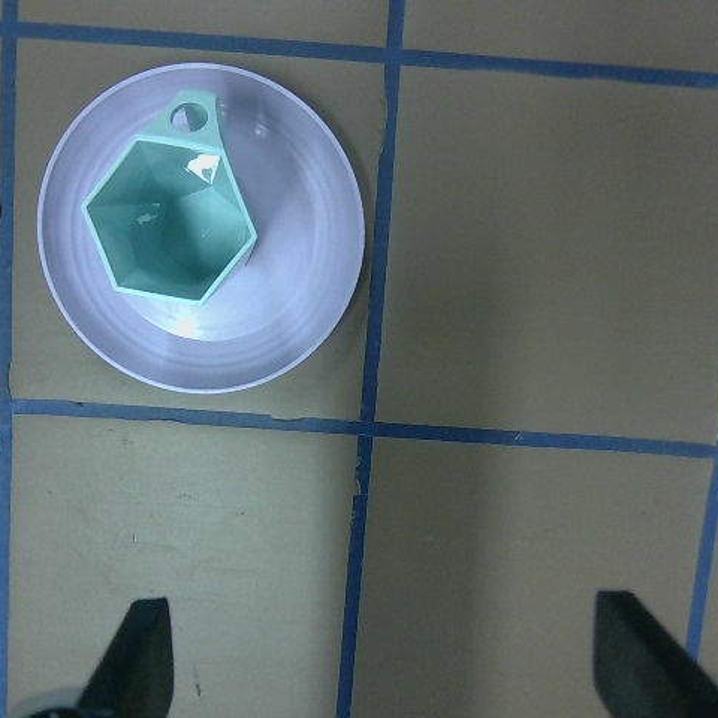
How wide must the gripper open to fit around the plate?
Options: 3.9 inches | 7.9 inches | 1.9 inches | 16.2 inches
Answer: 7.9 inches
